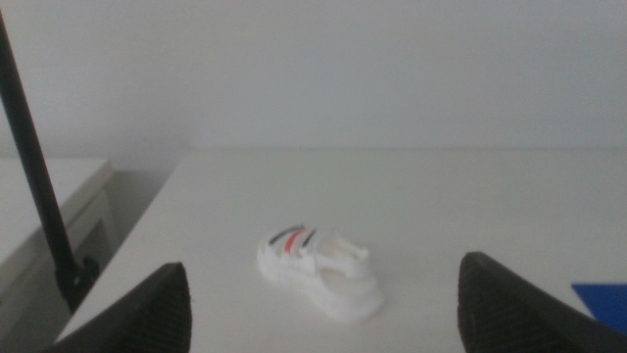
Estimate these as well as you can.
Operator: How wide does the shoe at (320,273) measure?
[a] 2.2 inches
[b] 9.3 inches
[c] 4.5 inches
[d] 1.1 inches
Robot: a
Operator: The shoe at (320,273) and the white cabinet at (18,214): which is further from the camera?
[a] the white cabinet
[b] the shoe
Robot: a
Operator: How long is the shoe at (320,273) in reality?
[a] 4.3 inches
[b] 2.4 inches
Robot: a
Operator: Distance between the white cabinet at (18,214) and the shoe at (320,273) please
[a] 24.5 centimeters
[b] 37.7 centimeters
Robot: b
